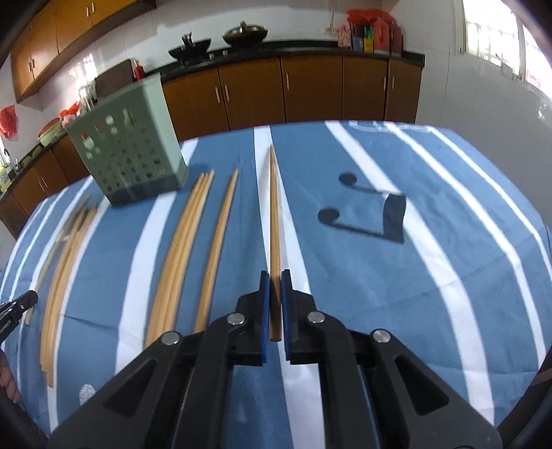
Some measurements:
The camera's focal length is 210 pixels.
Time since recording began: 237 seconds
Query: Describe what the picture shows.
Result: A black gripper holds a wooden stick over a table with a blue and white striped cloth, with more sticks, black spoons and a green holder on it, and a kitchen counter behind.
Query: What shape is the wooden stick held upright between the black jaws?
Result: It is long, thin and straight.
Query: In three-dimensional space, how far apart are the green holder near x=129, y=145 and the chopstick near x=274, y=221? Report lengths in centimeters. No need to be exact.
Result: I'd say 19 cm.
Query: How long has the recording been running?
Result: The recording has been running for 237 seconds.
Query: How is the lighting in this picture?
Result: Bright and fairly even
